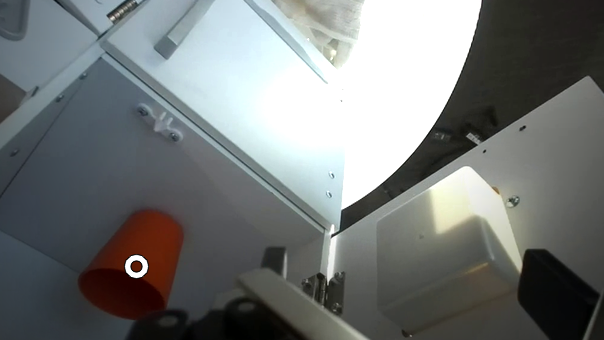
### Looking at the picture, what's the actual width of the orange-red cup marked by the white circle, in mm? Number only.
72

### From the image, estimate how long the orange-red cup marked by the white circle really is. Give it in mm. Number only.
102

